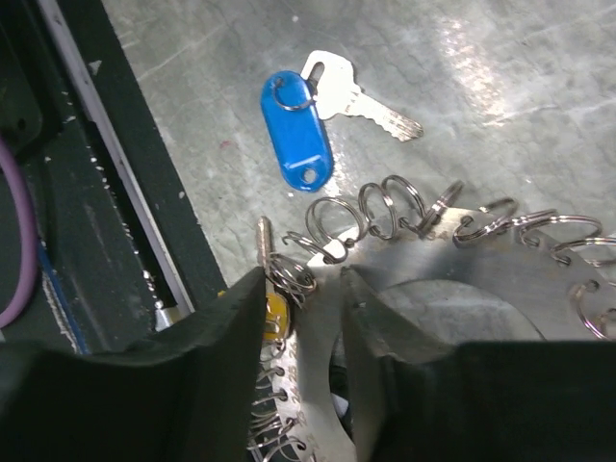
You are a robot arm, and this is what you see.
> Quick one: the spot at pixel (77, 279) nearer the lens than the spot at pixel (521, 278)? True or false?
False
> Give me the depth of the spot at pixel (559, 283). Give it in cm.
Approximately 13.2cm
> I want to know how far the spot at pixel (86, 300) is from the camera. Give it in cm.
Approximately 20.4cm
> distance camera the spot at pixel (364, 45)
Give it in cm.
Approximately 14.4cm
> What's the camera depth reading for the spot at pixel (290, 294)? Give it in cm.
Approximately 16.5cm
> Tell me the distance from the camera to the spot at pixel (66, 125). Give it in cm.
Approximately 19.4cm
